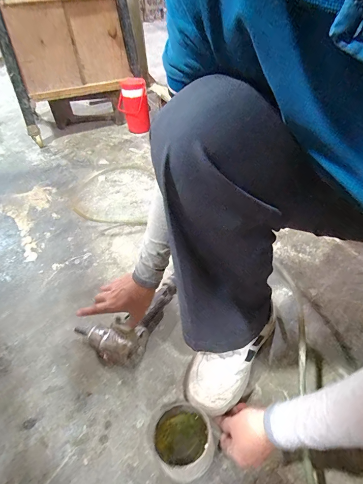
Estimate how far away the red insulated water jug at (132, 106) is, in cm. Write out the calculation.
Endpoints: (130, 77), (135, 134)
Actual size ~ 25.2 cm
Size in the image = sqrt((135 - 130)**2 + (134 - 77)**2) = 57 px
Focal length ~ 280 px
Distance = focal length * actual size / size in the image = 280 * 25.2 / 57 = 123.8 cm
